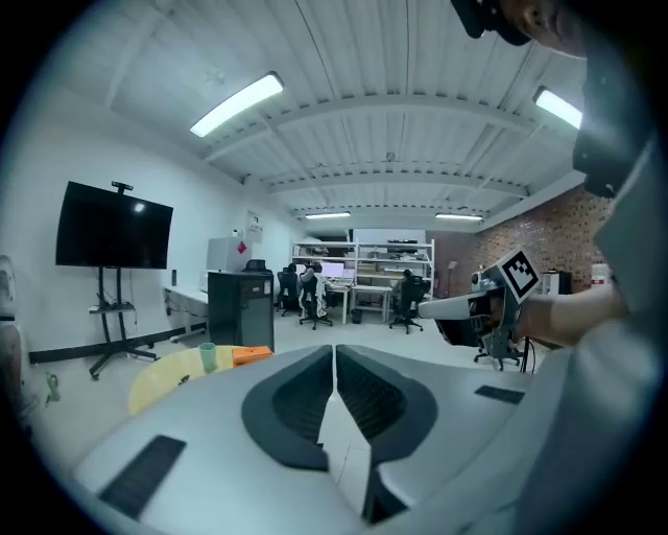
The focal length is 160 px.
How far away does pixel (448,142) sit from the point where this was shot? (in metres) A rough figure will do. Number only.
2.7
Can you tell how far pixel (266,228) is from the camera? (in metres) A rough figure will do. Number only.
5.7
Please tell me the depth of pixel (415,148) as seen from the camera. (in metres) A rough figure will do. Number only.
3.2
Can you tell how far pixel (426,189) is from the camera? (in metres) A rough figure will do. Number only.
5.1
